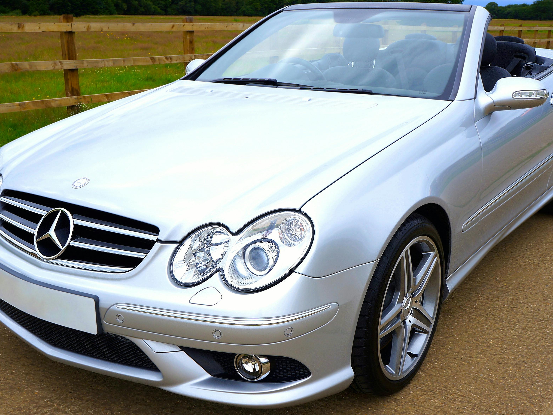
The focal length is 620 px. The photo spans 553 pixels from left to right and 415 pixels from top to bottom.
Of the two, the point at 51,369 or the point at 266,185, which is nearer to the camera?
the point at 266,185

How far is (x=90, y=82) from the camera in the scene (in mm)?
11059

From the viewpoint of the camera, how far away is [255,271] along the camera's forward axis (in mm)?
1858

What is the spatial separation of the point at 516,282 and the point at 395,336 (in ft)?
4.76

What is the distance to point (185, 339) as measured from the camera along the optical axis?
1.87 meters

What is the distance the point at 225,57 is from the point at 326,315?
7.51 ft

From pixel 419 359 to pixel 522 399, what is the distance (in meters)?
0.42

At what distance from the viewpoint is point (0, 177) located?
2.56 metres

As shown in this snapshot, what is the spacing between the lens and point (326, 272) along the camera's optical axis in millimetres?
1895

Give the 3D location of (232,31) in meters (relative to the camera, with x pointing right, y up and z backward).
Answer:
(-0.68, 2.73, -9.71)

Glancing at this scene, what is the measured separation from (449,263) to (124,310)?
1.43 m

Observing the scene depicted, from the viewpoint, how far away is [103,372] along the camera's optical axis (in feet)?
6.75

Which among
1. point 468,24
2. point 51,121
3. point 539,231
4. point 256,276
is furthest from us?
point 51,121

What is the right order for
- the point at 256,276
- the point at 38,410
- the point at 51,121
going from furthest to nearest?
the point at 51,121 > the point at 38,410 > the point at 256,276

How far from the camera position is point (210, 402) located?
1.95 m

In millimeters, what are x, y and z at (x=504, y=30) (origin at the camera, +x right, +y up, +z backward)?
(5934, 4606, -16118)

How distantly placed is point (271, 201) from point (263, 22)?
2351mm

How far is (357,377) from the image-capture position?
2.21m

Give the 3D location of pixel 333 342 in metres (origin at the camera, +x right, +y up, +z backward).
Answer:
(0.18, -0.43, -1.98)

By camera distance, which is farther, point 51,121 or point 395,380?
point 51,121

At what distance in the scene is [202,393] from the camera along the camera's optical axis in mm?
1937

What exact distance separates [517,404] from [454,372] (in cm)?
30

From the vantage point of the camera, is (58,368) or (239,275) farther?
(58,368)
